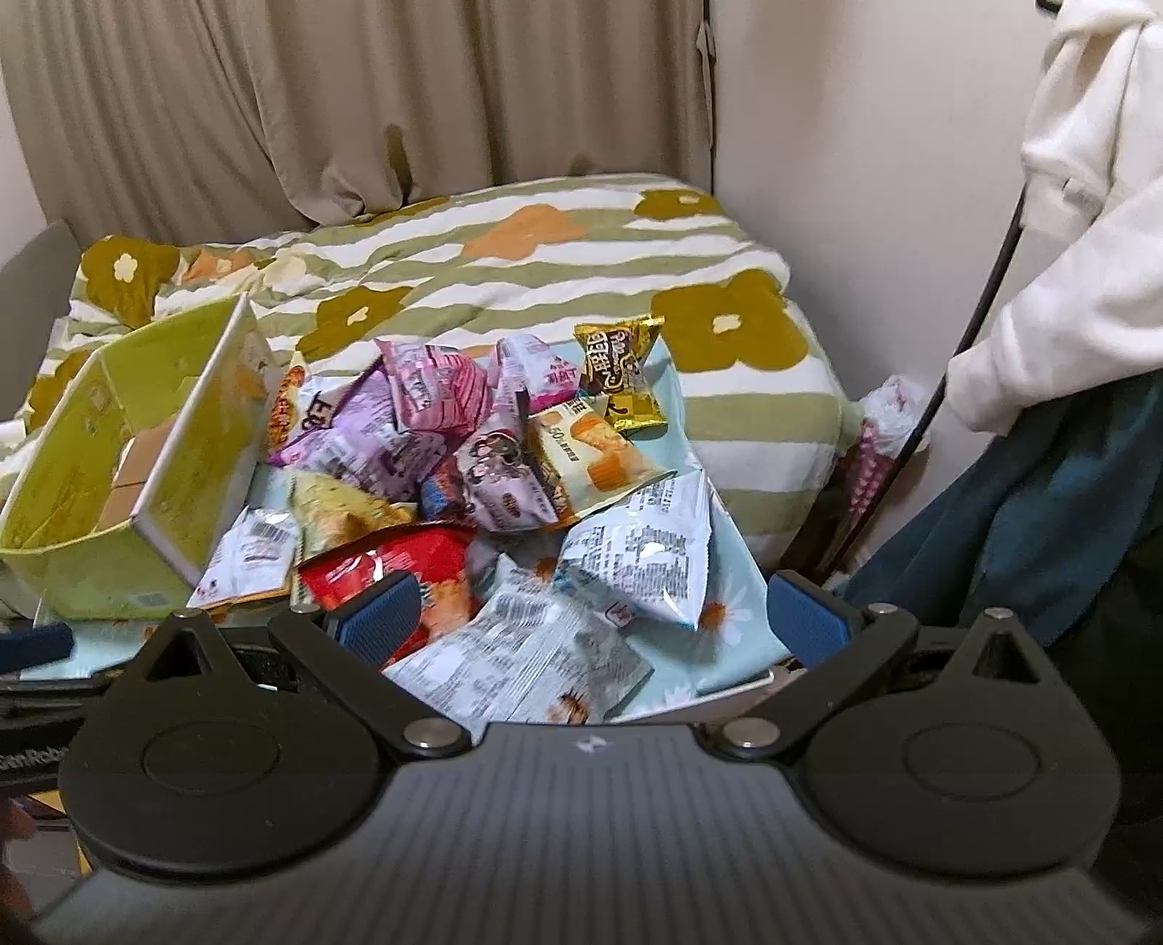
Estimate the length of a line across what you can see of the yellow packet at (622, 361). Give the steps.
Physical size ≈ 9.8 cm
Opposite edges: (618, 322), (630, 431)
Size in the image = √((630 − 618)² + (431 − 322)²) = 110 px
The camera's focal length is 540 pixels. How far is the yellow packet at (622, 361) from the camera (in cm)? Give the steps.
Distance from the camera = focal length × physical size ÷ size in the image = 540 × 9.8 ÷ 110 = 48.1 cm
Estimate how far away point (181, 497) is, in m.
0.323
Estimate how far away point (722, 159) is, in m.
1.363
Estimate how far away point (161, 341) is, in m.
0.467
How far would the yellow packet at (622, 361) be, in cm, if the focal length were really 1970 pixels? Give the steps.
Distance from the camera = focal length × physical size ÷ size in the image = 1970 × 9.8 ÷ 110 = 175.5 cm
